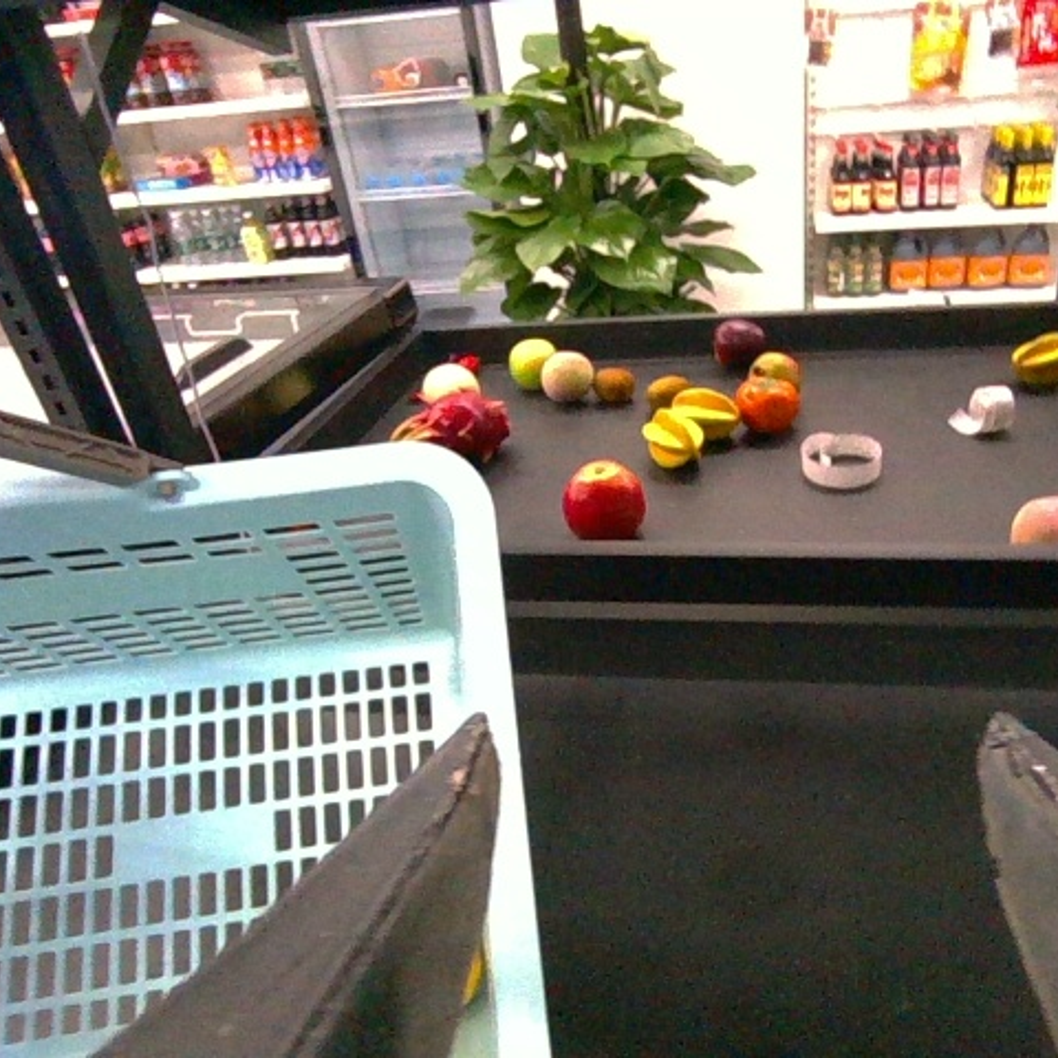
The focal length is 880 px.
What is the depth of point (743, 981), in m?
0.553
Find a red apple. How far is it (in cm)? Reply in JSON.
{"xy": [602, 499], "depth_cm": 98.2}
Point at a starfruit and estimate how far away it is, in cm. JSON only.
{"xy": [1045, 355], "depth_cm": 124.1}
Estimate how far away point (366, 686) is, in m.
0.499
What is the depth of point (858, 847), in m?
0.629
